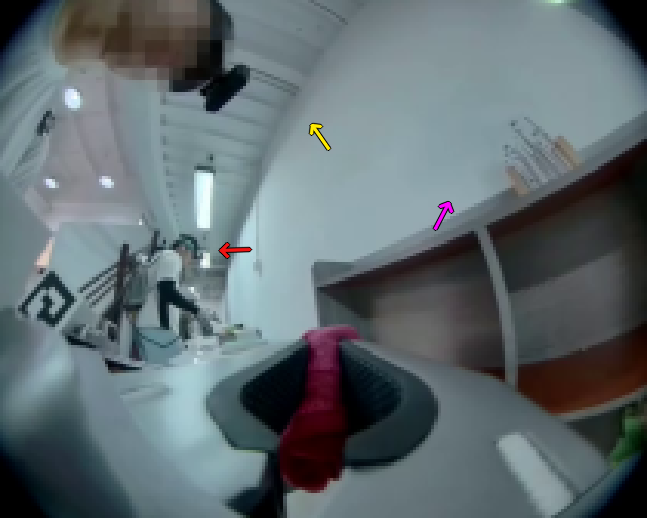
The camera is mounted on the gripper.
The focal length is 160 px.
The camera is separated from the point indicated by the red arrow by 374 cm.
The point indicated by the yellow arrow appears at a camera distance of 74 cm.
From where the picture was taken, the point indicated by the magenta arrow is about 26 cm away.
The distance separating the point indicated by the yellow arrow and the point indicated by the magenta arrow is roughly 82 cm.
